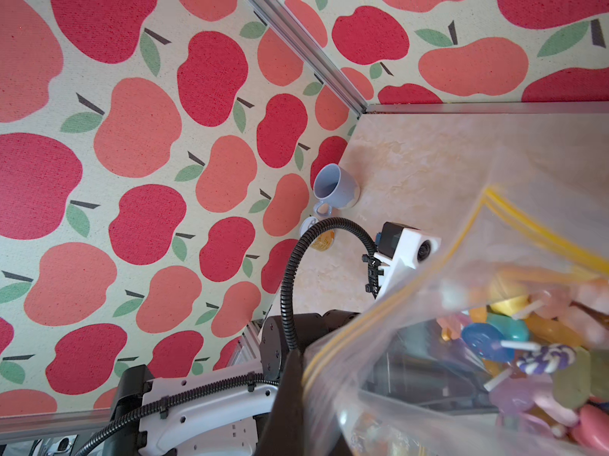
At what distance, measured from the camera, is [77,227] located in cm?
50.4

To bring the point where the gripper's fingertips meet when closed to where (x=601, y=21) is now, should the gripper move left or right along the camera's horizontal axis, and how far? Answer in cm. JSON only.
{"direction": "right", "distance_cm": 36.6}

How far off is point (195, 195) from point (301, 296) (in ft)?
1.208

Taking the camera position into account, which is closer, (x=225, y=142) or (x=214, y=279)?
(x=225, y=142)

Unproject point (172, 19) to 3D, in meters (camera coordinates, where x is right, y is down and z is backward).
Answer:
(-0.256, -0.377, -0.476)

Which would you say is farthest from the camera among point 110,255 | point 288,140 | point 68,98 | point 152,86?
point 288,140

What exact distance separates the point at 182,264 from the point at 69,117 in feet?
1.180

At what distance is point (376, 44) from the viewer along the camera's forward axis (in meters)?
0.530

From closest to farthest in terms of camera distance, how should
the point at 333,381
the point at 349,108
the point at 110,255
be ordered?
1. the point at 333,381
2. the point at 110,255
3. the point at 349,108

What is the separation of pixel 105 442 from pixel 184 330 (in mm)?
491

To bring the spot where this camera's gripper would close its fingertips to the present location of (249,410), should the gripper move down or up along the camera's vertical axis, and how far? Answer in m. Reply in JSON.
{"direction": "down", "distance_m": 0.133}

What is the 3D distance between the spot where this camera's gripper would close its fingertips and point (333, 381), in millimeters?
26

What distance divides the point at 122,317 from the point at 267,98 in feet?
2.018

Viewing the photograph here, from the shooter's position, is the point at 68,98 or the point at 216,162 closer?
the point at 68,98

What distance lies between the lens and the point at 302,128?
71.4 cm

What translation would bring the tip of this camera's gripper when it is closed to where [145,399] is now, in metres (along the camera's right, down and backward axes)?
(-0.171, 0.125, -0.181)

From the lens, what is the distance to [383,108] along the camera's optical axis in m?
0.707

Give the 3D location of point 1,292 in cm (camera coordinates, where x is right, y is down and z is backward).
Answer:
(-57.3, 11.4, -47.4)

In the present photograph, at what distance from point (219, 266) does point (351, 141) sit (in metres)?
0.504

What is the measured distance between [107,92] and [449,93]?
68.6cm

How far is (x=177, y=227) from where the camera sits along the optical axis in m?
0.611

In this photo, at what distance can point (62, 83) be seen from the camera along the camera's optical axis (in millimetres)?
420

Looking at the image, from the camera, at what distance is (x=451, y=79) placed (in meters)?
0.515

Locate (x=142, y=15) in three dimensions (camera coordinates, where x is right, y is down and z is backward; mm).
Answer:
(-297, -364, -449)

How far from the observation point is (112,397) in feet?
2.194

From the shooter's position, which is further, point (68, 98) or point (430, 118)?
point (430, 118)

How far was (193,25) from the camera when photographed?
49.7 cm
